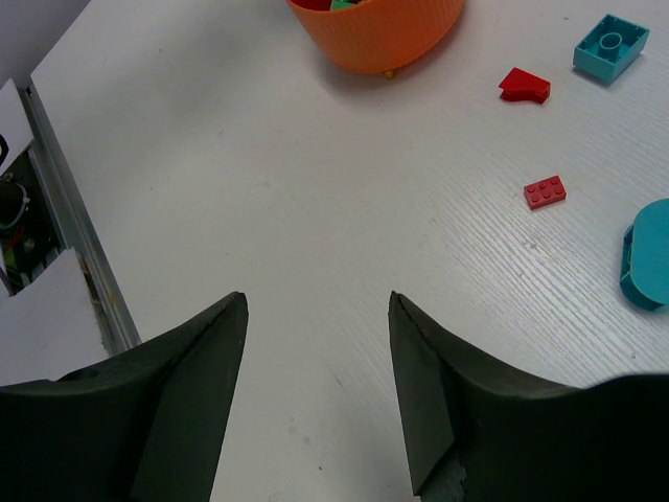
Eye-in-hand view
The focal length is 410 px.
The real-world distance between the spot at pixel (72,230) and the spot at pixel (188,192) is approximately 20.2 centimeters.
In the real scene, the spot at pixel (59,328) and the spot at pixel (169,319) are separated by 17.4 centimeters, point to point.
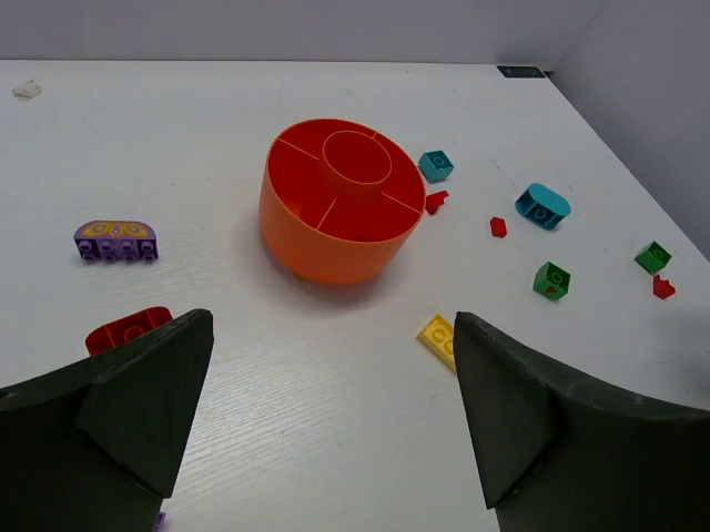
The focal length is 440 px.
The real-world distance between the spot at pixel (615,222) and the spot at pixel (406,87) is approximately 37.0 centimeters.
In the real scene, the spot at pixel (17,104) and the spot at pixel (215,177) are separated by 21.2 centimeters, point to point.
